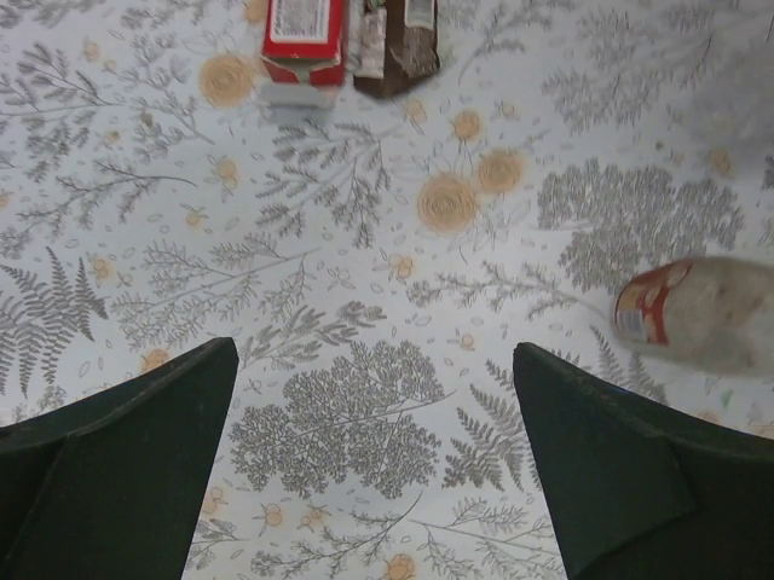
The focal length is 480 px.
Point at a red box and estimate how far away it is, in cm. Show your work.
Location: (305, 39)
Endpoints: (263, 47), (346, 47)
Apparent size = 346 − 263 = 83 px
Physical size ≈ 5.2 cm
Distance from the camera = focal length × physical size ÷ apparent size = 480 × 5.2 ÷ 83 = 30.1 cm
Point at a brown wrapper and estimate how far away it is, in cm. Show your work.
Location: (399, 30)
Endpoints: (360, 48), (437, 48)
Apparent size = 437 − 360 = 77 px
Physical size ≈ 5.1 cm
Distance from the camera = focal length × physical size ÷ apparent size = 480 × 5.1 ÷ 77 = 31.8 cm
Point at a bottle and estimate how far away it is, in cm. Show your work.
Location: (699, 313)
Endpoints: (693, 259), (693, 366)
Apparent size = 366 − 259 = 107 px
Physical size ≈ 5.6 cm
Distance from the camera = focal length × physical size ÷ apparent size = 480 × 5.6 ÷ 107 = 25.1 cm
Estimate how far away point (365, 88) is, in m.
0.32
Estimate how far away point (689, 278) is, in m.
0.24
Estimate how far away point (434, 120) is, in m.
0.33
